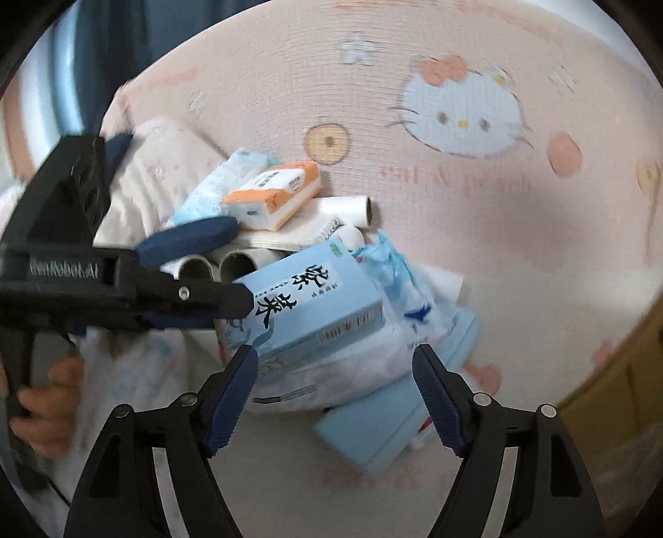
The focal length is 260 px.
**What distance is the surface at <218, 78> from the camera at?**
About 26.8 cm.

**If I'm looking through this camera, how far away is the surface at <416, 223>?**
About 32.6 cm.

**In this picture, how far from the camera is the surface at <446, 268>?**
About 31.4 cm.

